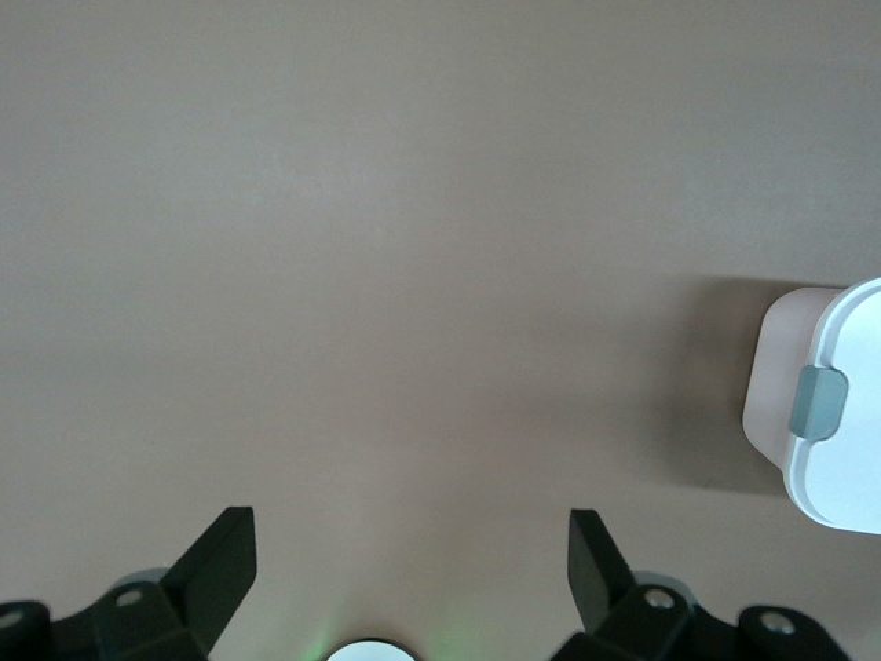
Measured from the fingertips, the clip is 45.0 centimeters away.
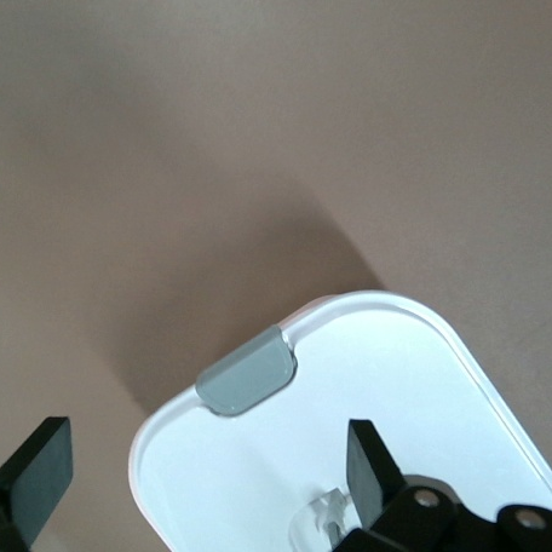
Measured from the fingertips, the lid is 15.8 centimeters away.
